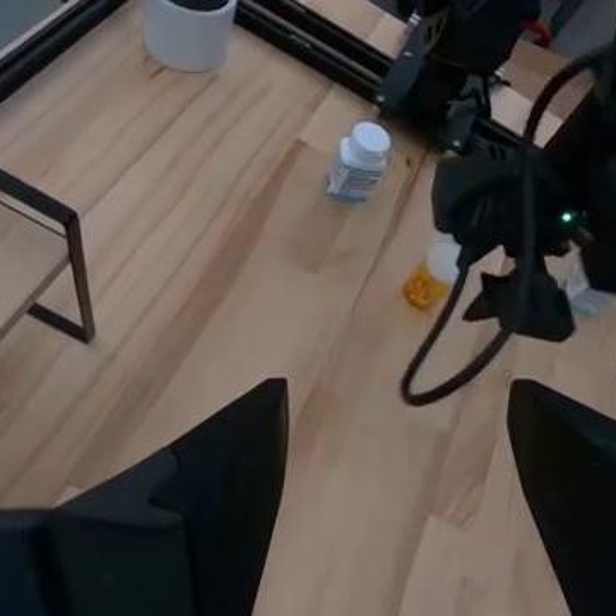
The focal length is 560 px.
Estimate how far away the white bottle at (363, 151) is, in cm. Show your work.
True size ≈ 8.7 cm
Edge pixels: (345, 200), (374, 124)
Size in pixels = √((374 − 345)² + (200 − 124)²) = 81 px
Depth = focal length × true size / size in pixels = 560 × 8.7 / 81 = 60.1 cm
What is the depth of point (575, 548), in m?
0.082
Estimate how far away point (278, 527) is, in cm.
44.3
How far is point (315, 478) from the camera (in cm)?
47.0
